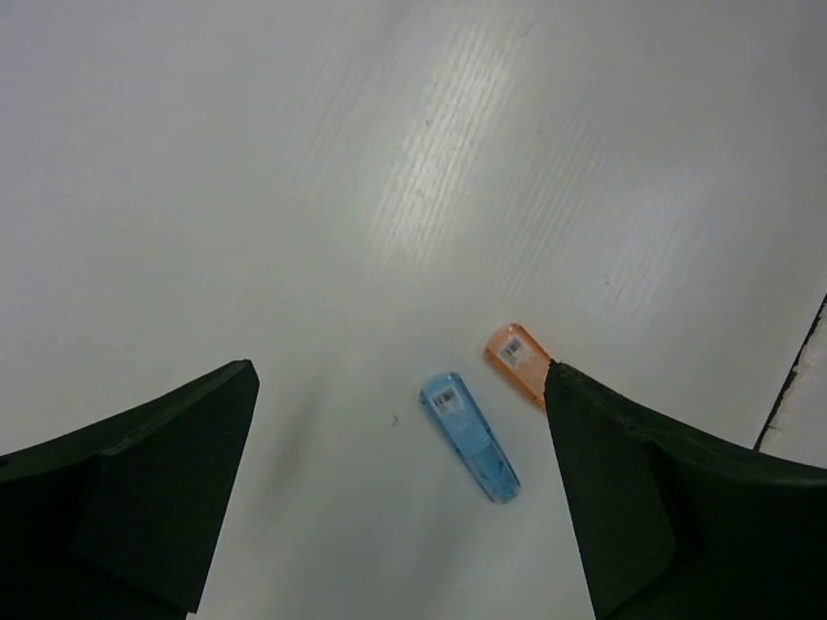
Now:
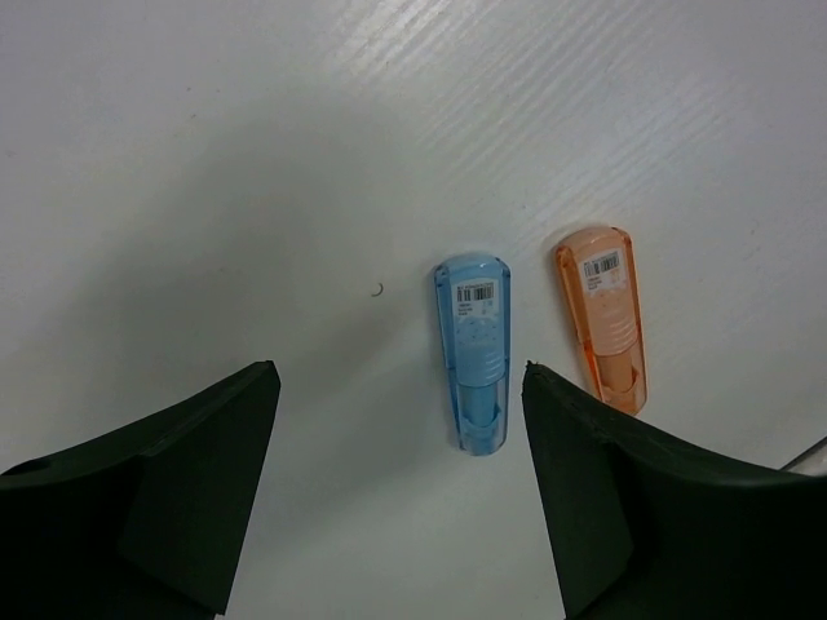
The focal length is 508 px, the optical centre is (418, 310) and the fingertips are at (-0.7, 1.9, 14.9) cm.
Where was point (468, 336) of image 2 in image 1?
[454, 425]
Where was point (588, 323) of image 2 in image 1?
[527, 386]
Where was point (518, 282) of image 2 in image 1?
[473, 380]
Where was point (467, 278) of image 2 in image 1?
[435, 391]
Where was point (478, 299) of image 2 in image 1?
[447, 400]
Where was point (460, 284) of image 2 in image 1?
[433, 396]
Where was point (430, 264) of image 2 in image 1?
[416, 392]
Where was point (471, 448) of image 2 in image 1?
[496, 500]
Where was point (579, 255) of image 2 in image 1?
[494, 349]
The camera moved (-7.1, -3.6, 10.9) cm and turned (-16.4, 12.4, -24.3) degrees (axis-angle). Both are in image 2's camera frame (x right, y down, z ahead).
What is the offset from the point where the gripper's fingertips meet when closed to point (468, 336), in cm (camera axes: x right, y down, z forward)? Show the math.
Same point in image 1: (454, 425)
Lens distortion: small
Without the rotation = (454, 425) rotated by (16.4, -12.4, 24.3) degrees = (327, 263)
Parallax in x = 327 - 468 = -141 px
Pixels from centre = 327 - 418 = -91 px
Depth = (focal length · move right - pixels from centre · move ahead) / parallax = (508 · (-7.1) - (-91) · 10.9) / (-141) = (-3606.8 - (-991.9)) / (-141) = -2614.9 / (-141) = 18.5 cm
Right of the camera = (x - centre x) · depth / focal length = (468 - 418) · 18.5 / 508 = 1.8 cm
Down from the camera = (y - centre y) · depth / focal length = (336 - 310) · 18.5 / 508 = 0.9 cm
From the fingertips = (right, down, depth) - fingertips = (1.8, 0.9, 18.5) - (-0.7, 1.9, 14.9) = (2.5, -1.0, 3.6) cm
Is that point where the fingertips would close? no
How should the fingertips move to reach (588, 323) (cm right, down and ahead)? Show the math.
Same point in image 1: (527, 386)
Lens distortion: small
Without the rotation = (527, 386) rotated by (16.4, -12.4, 24.3) degrees = (408, 258)
Parallax in x = 408 - 588 = -180 px
Pixels from centre = 408 - 418 = -10 px
Depth = (focal length · move right - pixels from centre · move ahead) / parallax = (508 · (-7.1) - (-10) · 10.9) / (-180) = (-3606.8 - (-109)) / (-180) = -3497.8 / (-180) = 19.4 cm
Right of the camera = (x - centre x) · depth / focal length = (588 - 418) · 19.4 / 508 = 6.5 cm
Down from the camera = (y - centre y) · depth / focal length = (323 - 310) · 19.4 / 508 = 0.5 cm
From the fingertips = (right, down, depth) - fingertips = (6.5, 0.5, 19.4) - (-0.7, 1.9, 14.9) = (7.2, -1.4, 4.5) cm
Is that point where the fingertips would close? no
